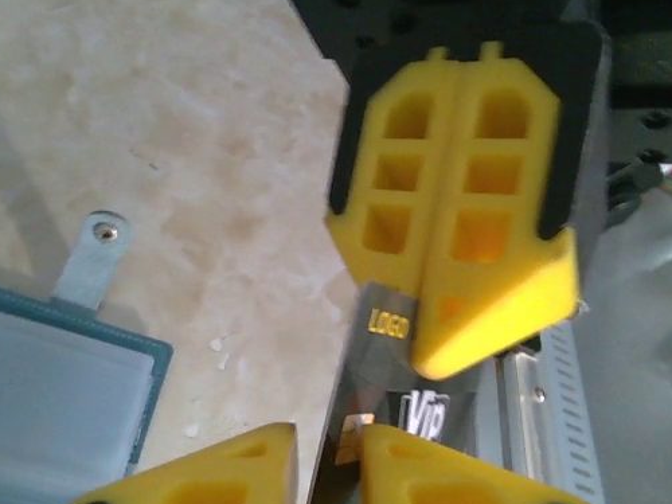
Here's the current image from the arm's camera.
[request] From the camera's point of view, how much farther is the spot at (620,245) than the spot at (273,476)?
[reply] 0.522 m
[request] how far away is the spot at (540,153) from the camera in this shot
[reply] 0.096 m
[request] Do you think the spot at (151,433) or the spot at (332,309) is closer to the camera?
[reply] the spot at (151,433)
[request] What's the distance to the spot at (362,278) from the camera position?
[reply] 0.112 m
[request] What's the z-distance of the spot at (269,479) from the camera?
[reply] 0.070 m
